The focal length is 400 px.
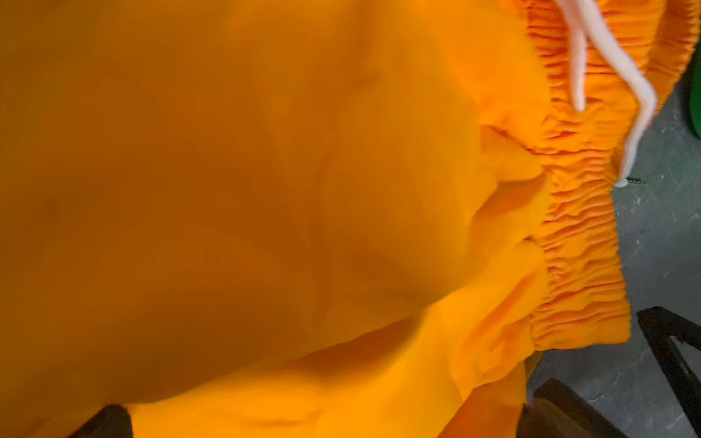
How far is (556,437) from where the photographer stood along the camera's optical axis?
0.09 meters

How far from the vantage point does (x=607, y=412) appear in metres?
0.27

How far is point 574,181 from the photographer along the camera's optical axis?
0.15 meters

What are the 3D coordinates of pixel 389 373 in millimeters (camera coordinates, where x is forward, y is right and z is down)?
(126, 12, 44)

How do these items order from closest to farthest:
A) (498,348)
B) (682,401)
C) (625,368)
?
(498,348), (682,401), (625,368)

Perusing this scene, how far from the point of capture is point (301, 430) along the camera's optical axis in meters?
0.12

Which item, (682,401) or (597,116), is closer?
(597,116)

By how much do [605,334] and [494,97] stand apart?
10.8 centimetres

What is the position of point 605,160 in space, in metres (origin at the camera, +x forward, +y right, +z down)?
(0.159, 0.098, -0.021)

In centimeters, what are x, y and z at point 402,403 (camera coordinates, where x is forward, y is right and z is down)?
(13.8, 1.7, 5.8)

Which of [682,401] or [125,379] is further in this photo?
[682,401]

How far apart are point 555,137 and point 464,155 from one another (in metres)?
0.05

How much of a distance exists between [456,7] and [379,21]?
24 mm

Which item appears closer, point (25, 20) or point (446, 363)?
point (25, 20)

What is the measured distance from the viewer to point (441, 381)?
0.16m

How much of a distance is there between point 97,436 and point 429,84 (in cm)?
11.3

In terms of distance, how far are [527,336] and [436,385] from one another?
46mm

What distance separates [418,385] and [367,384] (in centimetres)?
2.9

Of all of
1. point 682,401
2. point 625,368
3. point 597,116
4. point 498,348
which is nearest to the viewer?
point 597,116

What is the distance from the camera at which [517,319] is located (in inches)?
6.48

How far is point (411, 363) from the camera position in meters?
0.13

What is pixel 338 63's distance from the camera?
0.357 ft

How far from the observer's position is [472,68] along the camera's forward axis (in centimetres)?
12.5
